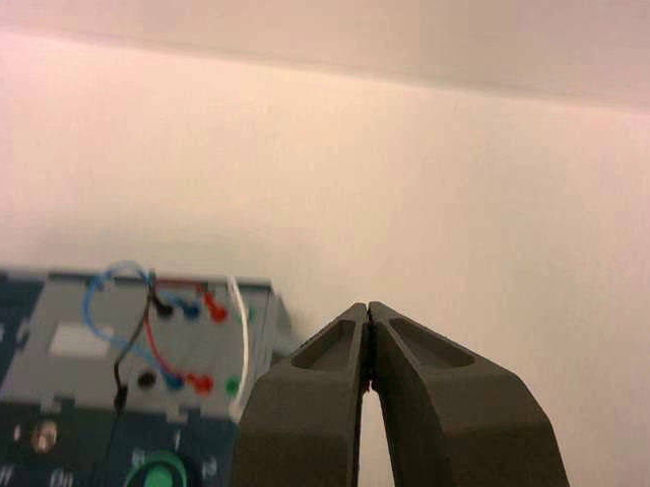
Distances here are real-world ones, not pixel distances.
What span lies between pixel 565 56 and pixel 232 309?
0.488 m

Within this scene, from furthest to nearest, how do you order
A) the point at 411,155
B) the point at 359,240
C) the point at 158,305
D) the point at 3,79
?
the point at 3,79 > the point at 411,155 > the point at 359,240 > the point at 158,305

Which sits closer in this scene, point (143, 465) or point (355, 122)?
point (143, 465)

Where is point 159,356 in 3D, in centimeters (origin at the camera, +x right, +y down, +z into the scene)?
(-13.0, 8.9, 34.7)

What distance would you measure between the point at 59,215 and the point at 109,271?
0.361 feet

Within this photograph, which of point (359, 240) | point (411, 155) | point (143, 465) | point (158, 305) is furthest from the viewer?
point (411, 155)

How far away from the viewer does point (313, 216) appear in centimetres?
50.3

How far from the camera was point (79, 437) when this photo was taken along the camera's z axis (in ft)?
1.059

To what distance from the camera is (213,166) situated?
54.7cm

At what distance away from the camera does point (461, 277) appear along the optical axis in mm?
458

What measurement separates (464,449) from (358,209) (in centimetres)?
44.3

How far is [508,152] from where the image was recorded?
0.530 m

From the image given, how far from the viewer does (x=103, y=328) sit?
36.3cm

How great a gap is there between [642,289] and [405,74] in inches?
15.41

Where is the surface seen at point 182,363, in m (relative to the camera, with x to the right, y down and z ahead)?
(-0.111, 0.094, 0.344)

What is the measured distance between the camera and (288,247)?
48.7 cm

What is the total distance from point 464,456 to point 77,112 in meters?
0.687

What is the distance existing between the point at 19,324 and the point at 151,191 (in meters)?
0.216

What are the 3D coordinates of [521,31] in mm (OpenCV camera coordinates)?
(234, -252, 499)

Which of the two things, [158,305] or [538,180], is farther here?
[538,180]

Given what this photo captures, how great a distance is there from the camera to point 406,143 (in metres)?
0.546

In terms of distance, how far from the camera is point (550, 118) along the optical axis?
0.551 meters
